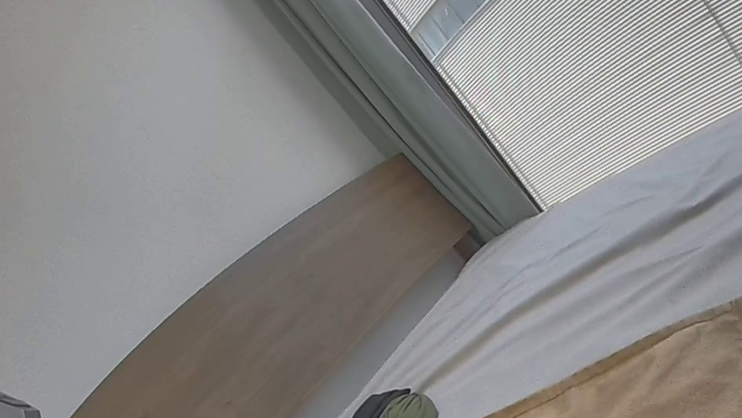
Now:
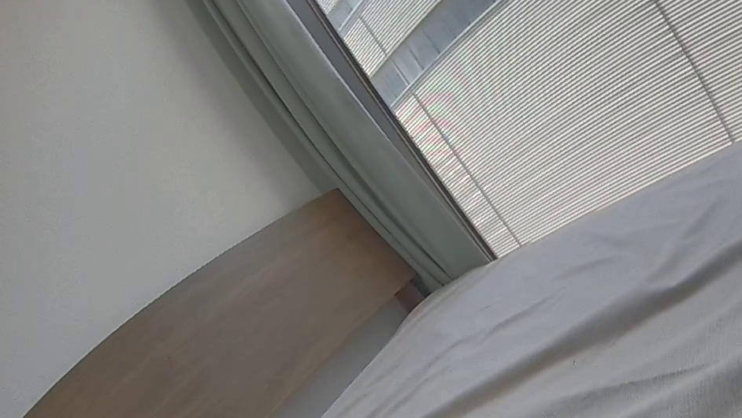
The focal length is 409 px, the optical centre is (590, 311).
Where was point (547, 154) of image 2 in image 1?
[588, 117]
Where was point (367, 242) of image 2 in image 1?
[429, 198]
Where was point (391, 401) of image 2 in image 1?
[472, 314]
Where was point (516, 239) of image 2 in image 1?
[561, 192]
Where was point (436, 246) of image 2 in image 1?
[492, 200]
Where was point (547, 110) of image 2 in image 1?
[588, 79]
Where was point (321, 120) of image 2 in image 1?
[387, 92]
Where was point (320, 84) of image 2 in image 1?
[385, 61]
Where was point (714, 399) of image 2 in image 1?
[715, 256]
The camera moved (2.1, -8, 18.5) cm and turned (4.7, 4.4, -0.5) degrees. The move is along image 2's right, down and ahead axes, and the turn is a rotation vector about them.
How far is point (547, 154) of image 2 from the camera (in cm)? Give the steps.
In image 1: (588, 117)
Lens distortion: too large to triangulate
Estimated depth ≈ 107.1 cm
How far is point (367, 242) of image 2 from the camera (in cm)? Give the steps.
In image 1: (429, 198)
Lens distortion: too large to triangulate
Estimated depth ≈ 119.2 cm
